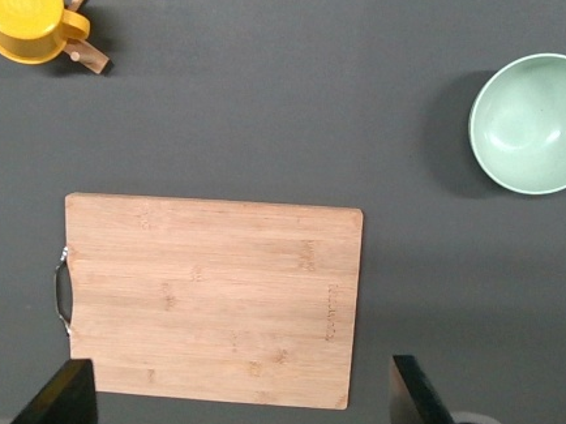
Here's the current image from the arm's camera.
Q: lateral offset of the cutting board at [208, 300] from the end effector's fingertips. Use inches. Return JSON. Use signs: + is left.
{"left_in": 2.7}
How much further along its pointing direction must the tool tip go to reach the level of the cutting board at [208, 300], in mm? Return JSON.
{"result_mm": 405}
